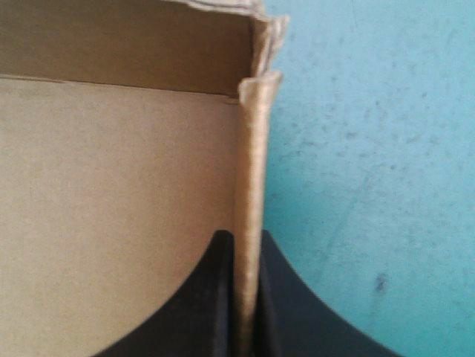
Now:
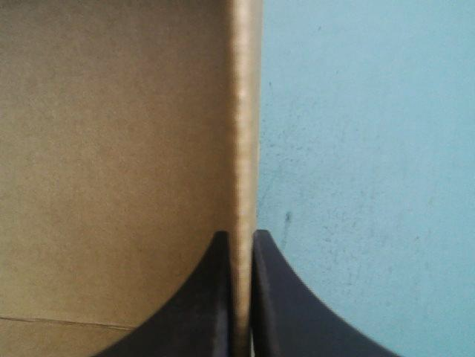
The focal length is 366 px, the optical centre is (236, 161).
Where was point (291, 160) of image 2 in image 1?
[393, 166]
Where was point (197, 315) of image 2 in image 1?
on the gripper
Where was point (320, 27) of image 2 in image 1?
out of view
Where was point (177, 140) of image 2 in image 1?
out of view
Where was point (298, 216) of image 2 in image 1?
[402, 281]
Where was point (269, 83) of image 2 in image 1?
out of view
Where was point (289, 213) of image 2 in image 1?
[382, 277]
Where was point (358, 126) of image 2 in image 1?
out of view
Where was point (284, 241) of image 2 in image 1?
[370, 329]
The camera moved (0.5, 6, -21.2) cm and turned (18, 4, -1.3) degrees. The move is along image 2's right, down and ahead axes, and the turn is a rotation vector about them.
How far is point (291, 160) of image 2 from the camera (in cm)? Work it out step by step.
In image 1: (393, 166)
Lens distortion: small
Without the rotation = (393, 166) rotated by (-18, -4, 1.3) degrees = (370, 287)
Parallax in y = 287 − 160 = 127 px
Pixels from centre = 287 − 161 = 126 px
Depth = (focal length × move down − pixels from centre × move ahead) / parallax = (366 × 6 − 126 × (-21.2)) / 127 = (2196 − (-2671.2)) / 127 = 4867.2 / 127 = 38.3 cm
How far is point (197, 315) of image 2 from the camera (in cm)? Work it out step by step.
In image 1: it moves with the camera, so can't triangulate
Estimated depth ≈ 7.3 cm
